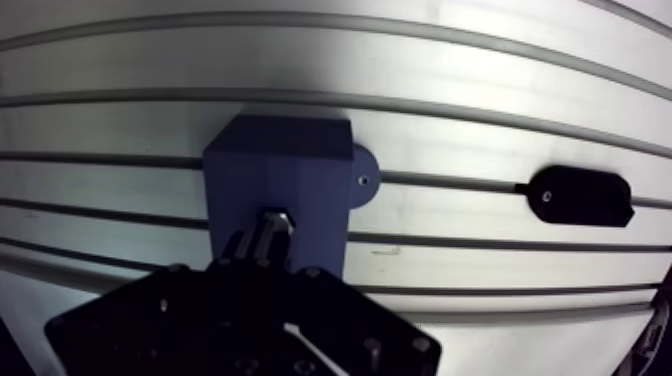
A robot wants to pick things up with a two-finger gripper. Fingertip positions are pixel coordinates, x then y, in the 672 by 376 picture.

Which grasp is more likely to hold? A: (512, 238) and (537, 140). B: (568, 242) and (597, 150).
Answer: B

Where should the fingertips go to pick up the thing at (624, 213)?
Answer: [[575, 229], [593, 165]]

